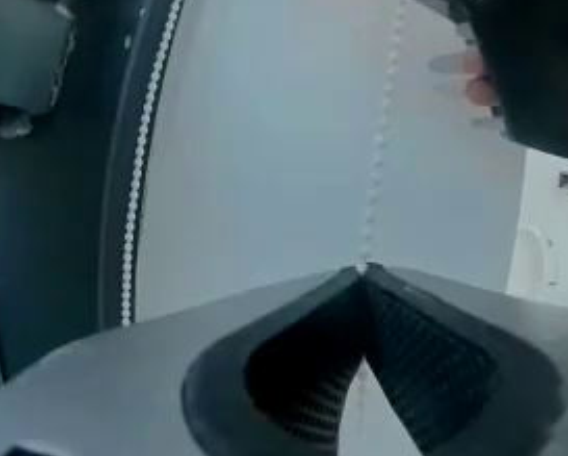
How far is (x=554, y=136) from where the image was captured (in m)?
0.092

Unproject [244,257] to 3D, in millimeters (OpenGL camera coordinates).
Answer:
(-23, -17, -195)

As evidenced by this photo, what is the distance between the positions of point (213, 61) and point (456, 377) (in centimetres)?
19.4

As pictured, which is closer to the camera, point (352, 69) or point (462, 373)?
point (462, 373)

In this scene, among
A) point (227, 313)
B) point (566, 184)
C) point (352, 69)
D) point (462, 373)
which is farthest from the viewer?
point (566, 184)

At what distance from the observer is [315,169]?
0.175 meters

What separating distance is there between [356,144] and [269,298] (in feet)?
0.339

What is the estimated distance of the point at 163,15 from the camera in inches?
6.31

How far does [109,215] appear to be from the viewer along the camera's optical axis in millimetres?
183

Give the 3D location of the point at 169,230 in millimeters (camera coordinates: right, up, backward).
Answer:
(-71, -3, -202)

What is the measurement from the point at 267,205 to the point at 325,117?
0.061 metres

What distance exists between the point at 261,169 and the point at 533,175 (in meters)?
1.766

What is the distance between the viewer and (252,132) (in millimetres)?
179

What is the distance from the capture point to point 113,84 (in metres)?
0.162

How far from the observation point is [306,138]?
0.172 meters

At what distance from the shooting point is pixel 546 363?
0.168ft

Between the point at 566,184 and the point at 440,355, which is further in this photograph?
the point at 566,184

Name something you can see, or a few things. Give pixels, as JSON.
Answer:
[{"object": "chain", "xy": [390, 90]}]
